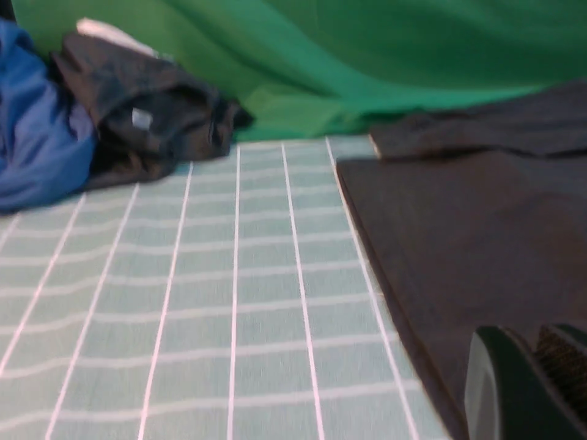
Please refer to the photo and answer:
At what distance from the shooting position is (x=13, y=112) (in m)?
0.518

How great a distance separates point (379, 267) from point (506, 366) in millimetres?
313

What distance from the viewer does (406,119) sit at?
599 millimetres

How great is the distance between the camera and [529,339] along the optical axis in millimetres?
108

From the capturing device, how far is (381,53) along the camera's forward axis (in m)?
0.631

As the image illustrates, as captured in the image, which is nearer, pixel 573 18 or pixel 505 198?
pixel 505 198

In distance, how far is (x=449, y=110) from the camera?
2.012ft

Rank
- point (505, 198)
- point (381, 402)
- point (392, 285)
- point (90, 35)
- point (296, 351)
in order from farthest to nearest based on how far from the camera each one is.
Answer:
point (90, 35)
point (505, 198)
point (392, 285)
point (296, 351)
point (381, 402)

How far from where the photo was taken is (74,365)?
34.5cm

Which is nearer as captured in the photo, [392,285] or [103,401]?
[103,401]

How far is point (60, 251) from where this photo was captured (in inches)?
17.80

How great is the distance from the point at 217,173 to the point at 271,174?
0.179ft

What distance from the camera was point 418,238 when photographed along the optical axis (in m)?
0.434

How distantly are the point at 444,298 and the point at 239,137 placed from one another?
338 mm

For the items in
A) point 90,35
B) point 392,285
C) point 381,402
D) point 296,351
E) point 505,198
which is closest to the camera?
point 381,402

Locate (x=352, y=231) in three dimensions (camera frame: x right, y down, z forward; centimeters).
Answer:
(4.9, 1.0, 45.3)

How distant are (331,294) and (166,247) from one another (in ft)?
0.478

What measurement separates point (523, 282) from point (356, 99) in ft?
1.075

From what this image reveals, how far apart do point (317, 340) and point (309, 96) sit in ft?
1.187

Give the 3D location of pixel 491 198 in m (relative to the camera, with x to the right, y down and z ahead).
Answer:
(0.171, -0.019, 0.473)

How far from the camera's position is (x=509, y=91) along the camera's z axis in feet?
2.107

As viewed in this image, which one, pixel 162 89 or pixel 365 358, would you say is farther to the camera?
pixel 162 89

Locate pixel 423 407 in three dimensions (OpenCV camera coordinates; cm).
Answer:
(7.2, 10.4, 30.2)
